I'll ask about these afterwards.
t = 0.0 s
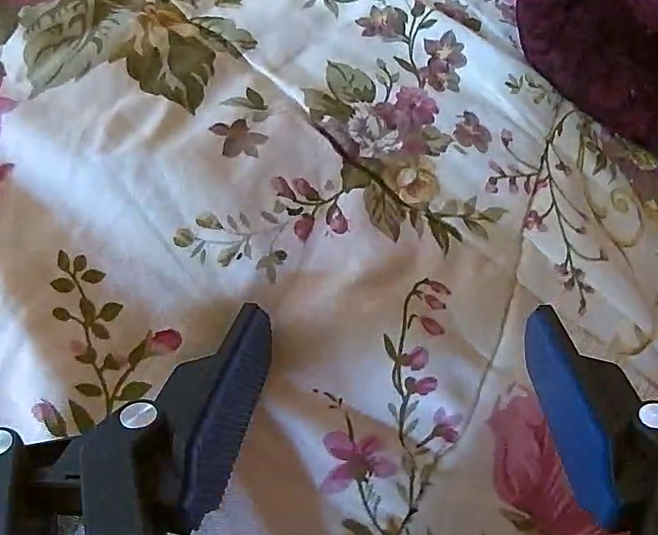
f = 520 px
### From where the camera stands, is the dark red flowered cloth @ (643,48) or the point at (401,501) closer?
The point at (401,501)

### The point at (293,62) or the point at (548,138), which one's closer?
The point at (293,62)

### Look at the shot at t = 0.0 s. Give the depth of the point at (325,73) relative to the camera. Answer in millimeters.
Roughly 172 mm

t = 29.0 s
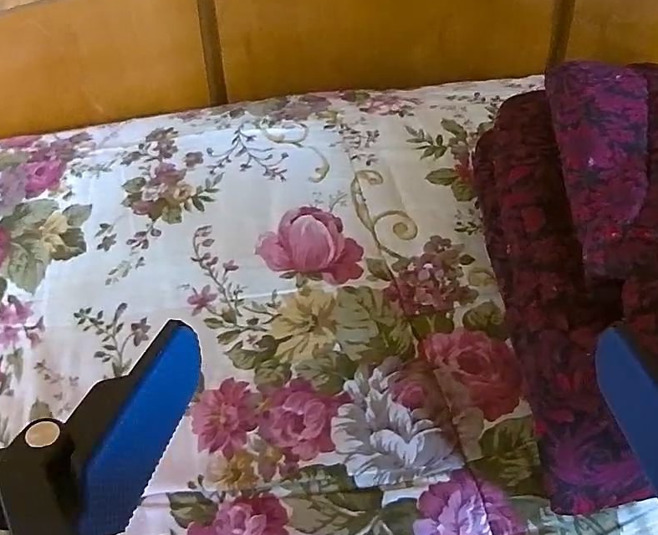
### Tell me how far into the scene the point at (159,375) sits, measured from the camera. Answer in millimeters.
Roughly 101 mm

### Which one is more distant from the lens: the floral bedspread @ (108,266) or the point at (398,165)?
The point at (398,165)

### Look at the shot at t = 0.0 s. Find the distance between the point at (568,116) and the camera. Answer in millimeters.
Roughly 215 mm

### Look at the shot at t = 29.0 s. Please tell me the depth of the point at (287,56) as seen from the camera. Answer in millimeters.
Roughly 495 mm

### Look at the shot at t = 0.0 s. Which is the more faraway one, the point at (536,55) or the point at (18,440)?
The point at (536,55)

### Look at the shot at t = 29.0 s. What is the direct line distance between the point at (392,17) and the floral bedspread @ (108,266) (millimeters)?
Roughly 363 mm

